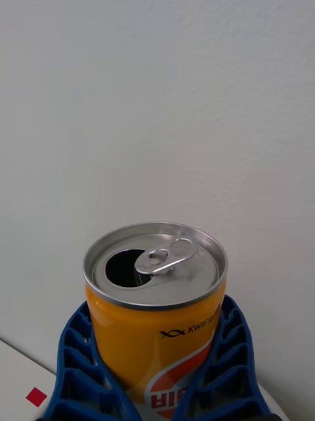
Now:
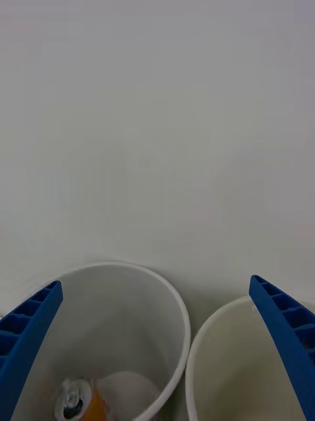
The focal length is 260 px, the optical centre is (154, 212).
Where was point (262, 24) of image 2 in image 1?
out of view
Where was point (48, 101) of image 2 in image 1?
[103, 110]
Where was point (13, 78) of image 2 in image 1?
[58, 78]
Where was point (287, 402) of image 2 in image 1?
out of view
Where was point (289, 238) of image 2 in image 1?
out of view
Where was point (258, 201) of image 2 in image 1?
out of view
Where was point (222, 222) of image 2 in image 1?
out of view
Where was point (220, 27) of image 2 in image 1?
out of view
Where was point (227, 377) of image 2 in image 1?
out of view
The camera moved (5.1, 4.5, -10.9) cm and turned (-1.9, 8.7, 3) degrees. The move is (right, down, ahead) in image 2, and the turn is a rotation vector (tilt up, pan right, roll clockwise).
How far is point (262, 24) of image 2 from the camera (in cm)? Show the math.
Match in image 1: out of view, so can't triangulate
Estimated depth ≈ 21.9 cm
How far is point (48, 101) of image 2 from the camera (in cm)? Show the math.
Match in image 1: (103, 110)
Lens distortion: small
With the camera's turn undone = (103, 110) rotated by (1.9, -8.7, -3) degrees = (53, 99)
Parallax in x = 53 − 48 = 5 px, too small to triangulate
Estimated depth ≈ 31.6 cm
